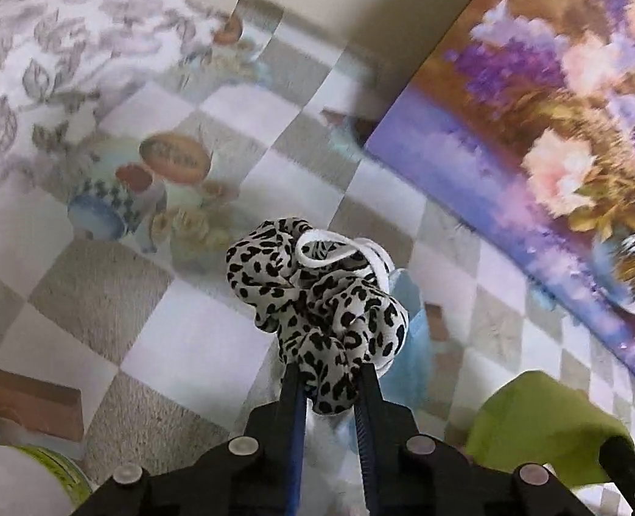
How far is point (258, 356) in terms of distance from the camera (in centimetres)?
20.3

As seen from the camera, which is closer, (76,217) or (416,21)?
(76,217)

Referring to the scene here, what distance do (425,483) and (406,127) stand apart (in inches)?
10.94

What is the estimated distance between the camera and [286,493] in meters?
0.067

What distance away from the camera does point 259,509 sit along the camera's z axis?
63 mm

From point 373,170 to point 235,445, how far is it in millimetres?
270

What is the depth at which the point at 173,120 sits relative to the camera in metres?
0.253

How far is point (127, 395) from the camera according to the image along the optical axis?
0.542 ft

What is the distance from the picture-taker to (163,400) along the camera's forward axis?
17.2 cm

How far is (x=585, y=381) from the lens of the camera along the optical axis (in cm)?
31.5

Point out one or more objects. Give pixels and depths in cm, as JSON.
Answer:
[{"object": "leopard-print scrunchie", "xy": [321, 293], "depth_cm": 13.5}]

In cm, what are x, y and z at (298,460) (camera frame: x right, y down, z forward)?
(-0.5, 4.8, 8.0)

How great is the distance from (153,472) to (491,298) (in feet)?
0.942

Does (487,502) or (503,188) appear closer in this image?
(487,502)

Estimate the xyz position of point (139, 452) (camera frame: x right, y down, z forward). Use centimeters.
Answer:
(-9.1, 9.7, 15.4)

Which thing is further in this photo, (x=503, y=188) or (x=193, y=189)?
(x=503, y=188)

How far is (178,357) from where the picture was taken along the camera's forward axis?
18.5 centimetres

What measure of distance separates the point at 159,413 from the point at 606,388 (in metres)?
0.462
